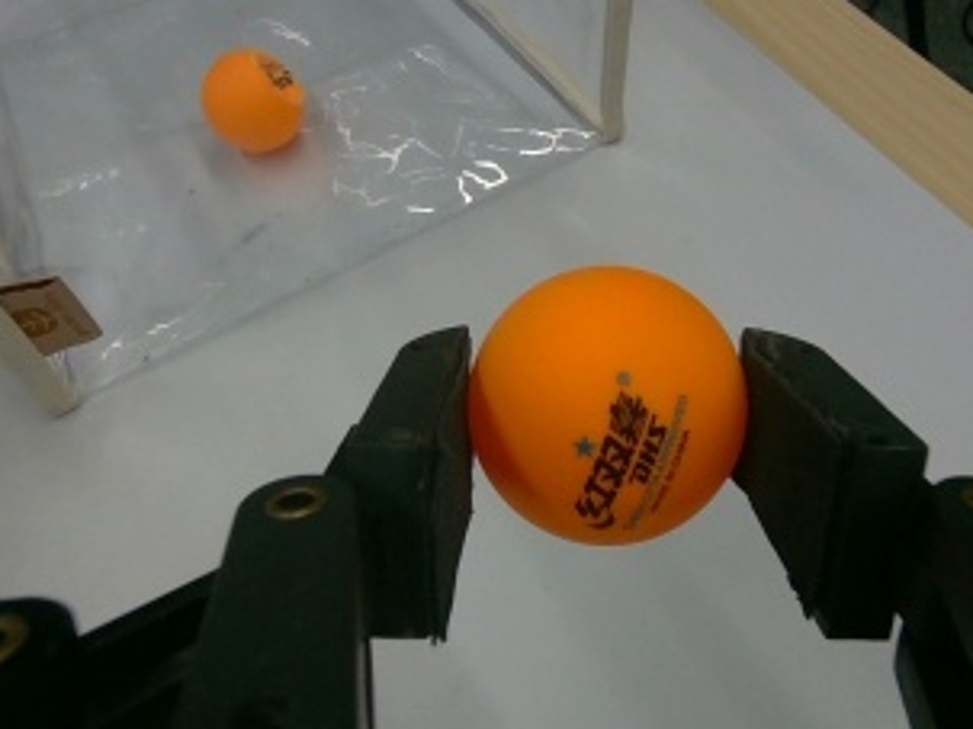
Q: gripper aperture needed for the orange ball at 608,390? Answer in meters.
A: 0.033 meters
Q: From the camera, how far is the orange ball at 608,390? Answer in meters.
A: 0.072 meters
